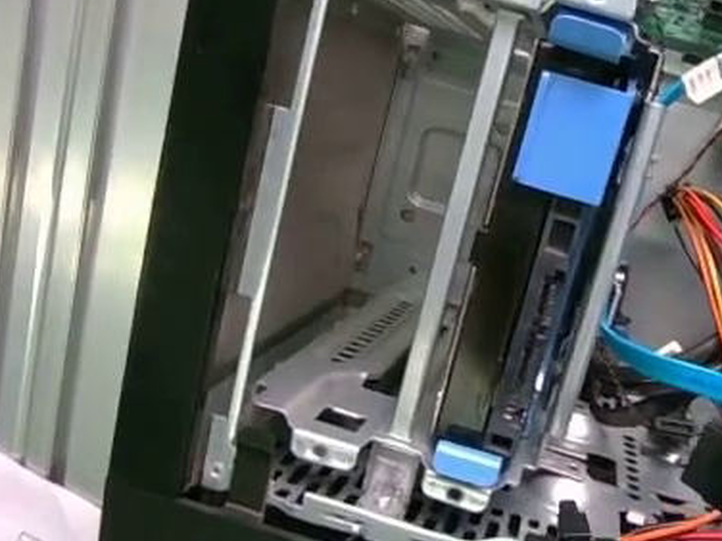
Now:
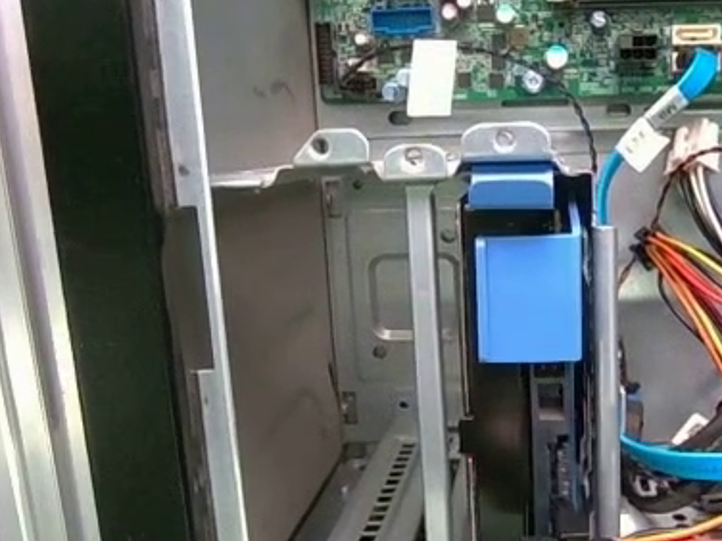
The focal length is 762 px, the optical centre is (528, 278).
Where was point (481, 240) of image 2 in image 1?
[547, 73]
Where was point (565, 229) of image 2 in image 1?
[622, 88]
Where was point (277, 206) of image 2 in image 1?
[364, 41]
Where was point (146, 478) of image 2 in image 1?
[205, 180]
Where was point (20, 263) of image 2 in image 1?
[111, 34]
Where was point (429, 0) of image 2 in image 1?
out of view
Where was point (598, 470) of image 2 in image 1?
[580, 319]
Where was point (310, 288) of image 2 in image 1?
[365, 130]
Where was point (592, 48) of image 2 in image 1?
out of view
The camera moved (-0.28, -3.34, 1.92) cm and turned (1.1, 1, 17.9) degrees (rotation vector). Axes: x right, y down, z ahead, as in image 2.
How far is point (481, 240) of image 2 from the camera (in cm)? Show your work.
In image 1: (547, 73)
Lens distortion: small
Corrected for the turn = (547, 73) rotated by (-1.1, -1, -17.9) degrees = (472, 94)
Disparity in y = 94 - 240 = -146 px
Pixels from centre = 94 - 278 = -184 px
Depth = (focal length × move down - pixels from centre × move ahead) / disparity = (762 × (-3.34) - (-184) × 1.92) / (-146) = (-2545.08 - (-353.28)) / (-146) = -2191.8 / (-146) = 15.0 cm
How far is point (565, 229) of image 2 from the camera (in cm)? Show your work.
In image 1: (622, 88)
Lens distortion: small
Corrected for the turn = (622, 88) rotated by (-1.1, -1, -17.9) degrees = (548, 86)
Disparity in y = 86 - 229 = -143 px
Pixels from centre = 86 - 278 = -192 px
Depth = (focal length × move down - pixels from centre × move ahead) / disparity = (762 × (-3.34) - (-192) × 1.92) / (-143) = (-2545.08 - (-368.64)) / (-143) = -2176.44 / (-143) = 15.2 cm
